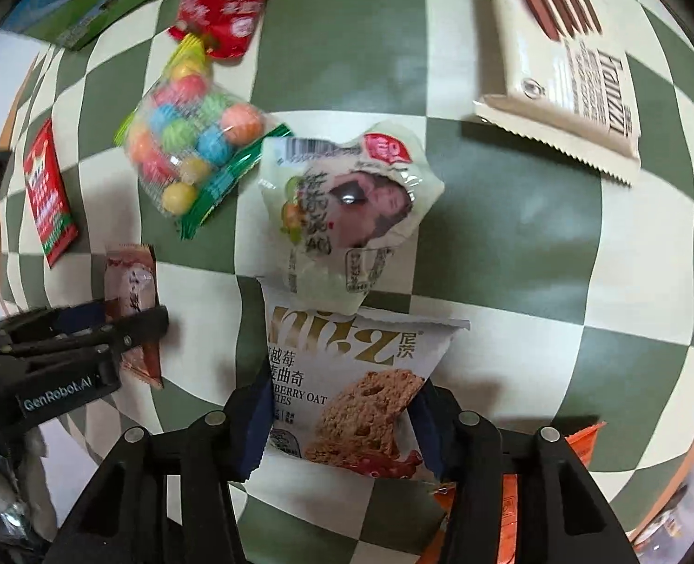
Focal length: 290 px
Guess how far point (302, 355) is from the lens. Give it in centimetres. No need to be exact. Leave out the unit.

11

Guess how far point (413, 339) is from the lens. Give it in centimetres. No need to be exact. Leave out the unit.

10

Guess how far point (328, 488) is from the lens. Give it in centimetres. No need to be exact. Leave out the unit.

14

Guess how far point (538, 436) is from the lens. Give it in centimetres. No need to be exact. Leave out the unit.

7

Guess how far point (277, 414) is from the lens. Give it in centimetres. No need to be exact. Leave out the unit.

11

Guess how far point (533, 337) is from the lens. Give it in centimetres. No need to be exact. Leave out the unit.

10

